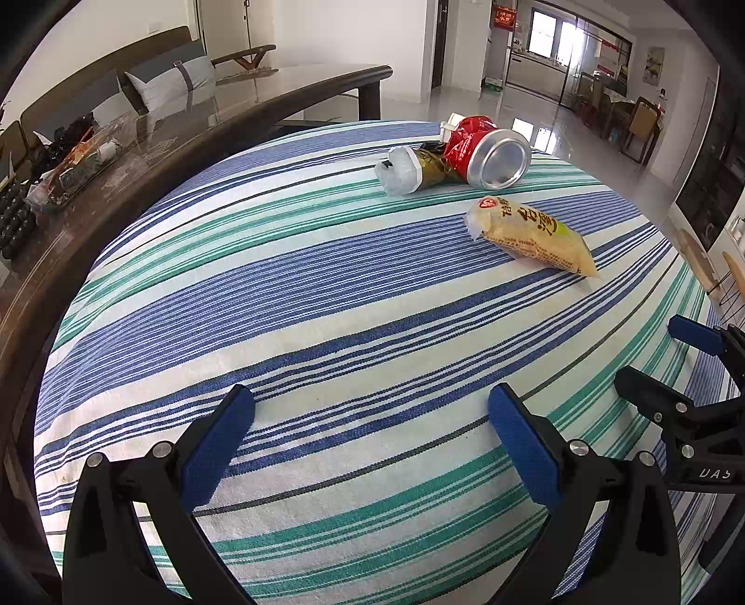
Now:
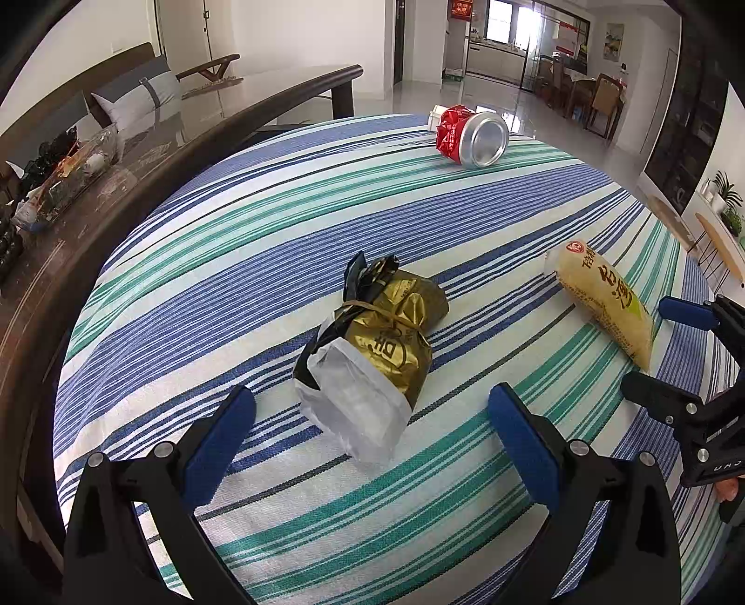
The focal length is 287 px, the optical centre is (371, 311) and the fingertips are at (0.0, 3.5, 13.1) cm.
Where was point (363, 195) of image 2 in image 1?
[368, 209]
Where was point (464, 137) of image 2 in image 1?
[477, 153]
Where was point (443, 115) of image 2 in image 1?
[459, 125]
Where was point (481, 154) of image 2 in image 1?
[495, 176]
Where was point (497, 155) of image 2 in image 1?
[514, 178]
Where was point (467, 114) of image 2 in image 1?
[487, 127]
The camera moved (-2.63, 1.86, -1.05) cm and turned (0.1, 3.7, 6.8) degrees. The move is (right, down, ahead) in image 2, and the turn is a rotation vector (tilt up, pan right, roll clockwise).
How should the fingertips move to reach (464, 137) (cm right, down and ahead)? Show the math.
In image 1: (477, 153)
Lens distortion: too large to triangulate
Depth by eye: about 19.5 cm
Right of the camera: about 7.6 cm
Down from the camera: about -14.4 cm
From the fingertips = (right, down, depth) - fingertips = (7.6, -14.4, 19.5) - (0.0, 3.5, 13.1) = (7.6, -17.9, 6.4) cm
Between the fingers? no
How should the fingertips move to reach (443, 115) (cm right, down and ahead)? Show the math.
In image 1: (459, 125)
Lens distortion: too large to triangulate
Depth by eye: about 20.8 cm
Right of the camera: about 6.5 cm
Down from the camera: about -17.8 cm
From the fingertips = (right, down, depth) - fingertips = (6.5, -17.8, 20.8) - (0.0, 3.5, 13.1) = (6.5, -21.3, 7.7) cm
Between the fingers? no
